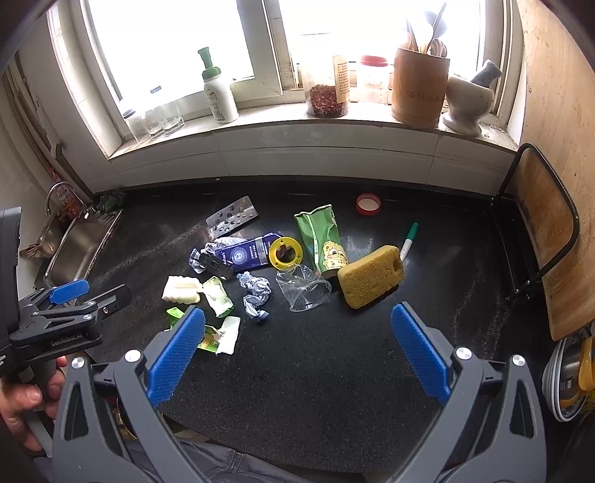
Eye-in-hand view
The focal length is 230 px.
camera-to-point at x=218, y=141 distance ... 43.7 centimeters.
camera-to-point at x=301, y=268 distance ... 36.5 centimeters.
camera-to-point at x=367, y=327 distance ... 32.7 centimeters.
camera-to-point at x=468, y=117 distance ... 27.9 centimeters.
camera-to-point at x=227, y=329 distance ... 34.1 centimeters.
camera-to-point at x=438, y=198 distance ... 42.6 centimeters.
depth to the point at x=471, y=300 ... 31.5 centimeters.
